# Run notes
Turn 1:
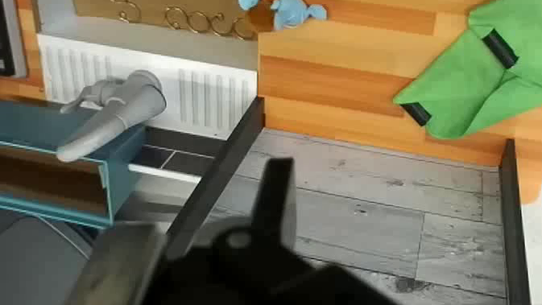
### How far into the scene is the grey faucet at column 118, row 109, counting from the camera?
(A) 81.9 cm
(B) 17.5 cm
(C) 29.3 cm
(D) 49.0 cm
A

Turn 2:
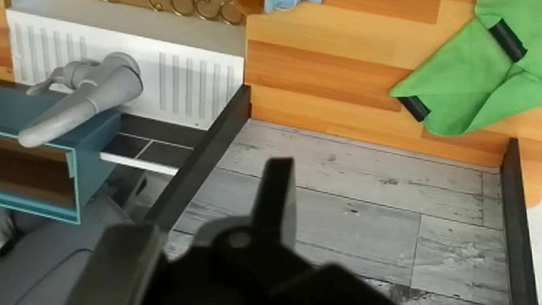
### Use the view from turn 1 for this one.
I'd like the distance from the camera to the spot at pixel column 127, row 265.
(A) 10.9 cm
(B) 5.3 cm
A

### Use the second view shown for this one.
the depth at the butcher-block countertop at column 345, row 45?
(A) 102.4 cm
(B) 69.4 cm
B

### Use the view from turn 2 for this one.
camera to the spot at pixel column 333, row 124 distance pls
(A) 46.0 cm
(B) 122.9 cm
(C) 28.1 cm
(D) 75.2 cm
D

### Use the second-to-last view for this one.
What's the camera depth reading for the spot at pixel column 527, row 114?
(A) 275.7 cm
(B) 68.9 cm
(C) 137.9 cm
B

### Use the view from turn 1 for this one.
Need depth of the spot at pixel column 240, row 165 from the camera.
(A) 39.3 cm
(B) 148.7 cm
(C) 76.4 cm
C

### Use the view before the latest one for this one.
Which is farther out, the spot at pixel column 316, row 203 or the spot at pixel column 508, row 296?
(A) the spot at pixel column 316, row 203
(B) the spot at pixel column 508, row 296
A

